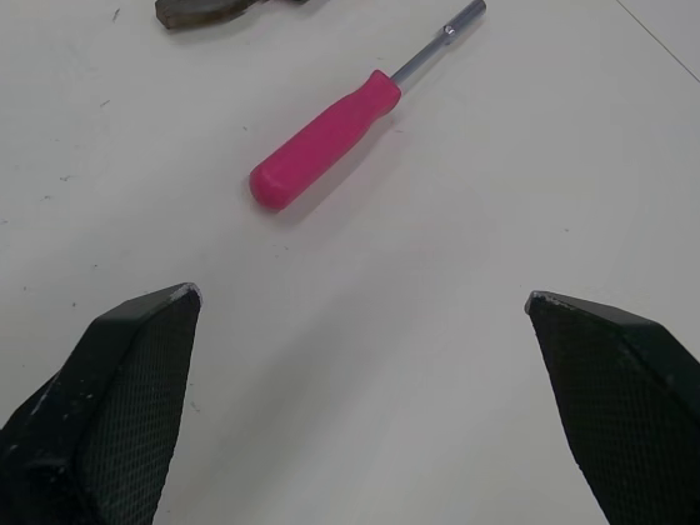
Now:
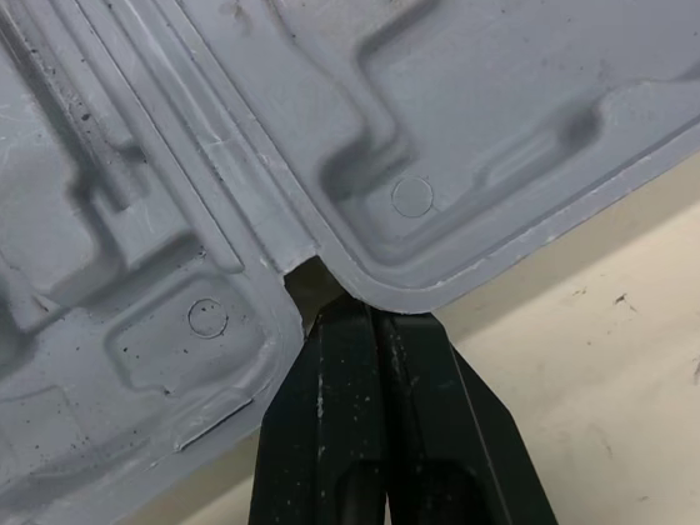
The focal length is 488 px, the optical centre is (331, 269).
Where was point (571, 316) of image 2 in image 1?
[38, 6]
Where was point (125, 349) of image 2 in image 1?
out of view
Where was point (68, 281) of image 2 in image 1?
out of view
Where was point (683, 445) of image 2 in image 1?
[97, 57]
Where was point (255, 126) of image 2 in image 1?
out of view
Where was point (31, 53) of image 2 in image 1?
out of view
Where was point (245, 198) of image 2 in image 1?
out of view
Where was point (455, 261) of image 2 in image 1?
out of view
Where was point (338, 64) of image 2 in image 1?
out of view
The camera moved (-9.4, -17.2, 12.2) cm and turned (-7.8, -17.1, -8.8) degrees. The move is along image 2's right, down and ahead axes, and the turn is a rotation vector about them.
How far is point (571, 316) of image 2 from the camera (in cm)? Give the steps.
In image 1: (38, 6)
Lens distortion: small
Without the rotation = (38, 6) rotated by (7.8, 17.1, 8.8) degrees = (239, -81)
Disparity in y = -81 − 316 = -397 px
Pixels from centre = -81 − 269 = -350 px
Depth = (focal length × move down − pixels from centre × move ahead) ÷ disparity = (488 × (-17.2) − (-350) × 12.2) ÷ (-397) = (-8393.6 − (-4270)) ÷ (-397) = -4123.6 ÷ (-397) = 10.4 cm
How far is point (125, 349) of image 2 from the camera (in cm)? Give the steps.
In image 1: out of view, so can't triangulate
Estimated depth ≈ 10.0 cm
